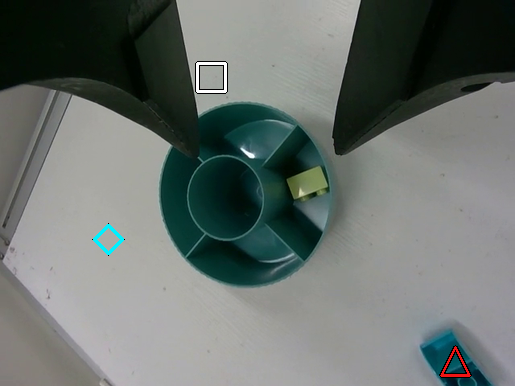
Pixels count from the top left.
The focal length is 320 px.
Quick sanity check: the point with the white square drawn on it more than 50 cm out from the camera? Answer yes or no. No
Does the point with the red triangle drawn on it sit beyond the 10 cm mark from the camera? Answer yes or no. Yes
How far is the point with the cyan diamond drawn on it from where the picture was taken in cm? 42.6 cm
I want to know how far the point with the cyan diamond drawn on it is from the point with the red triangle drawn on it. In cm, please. 40.6 cm
